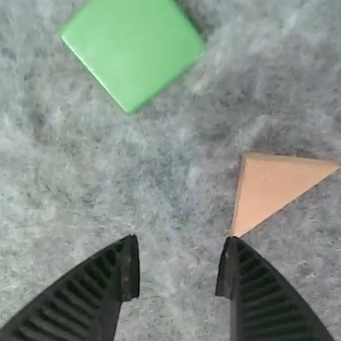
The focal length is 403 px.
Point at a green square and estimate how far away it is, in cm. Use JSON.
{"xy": [133, 37], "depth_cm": 13.0}
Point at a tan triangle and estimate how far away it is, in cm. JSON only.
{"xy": [272, 187], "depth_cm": 15.1}
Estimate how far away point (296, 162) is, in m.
0.148
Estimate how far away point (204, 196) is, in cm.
16.1
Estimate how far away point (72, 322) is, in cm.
9.2
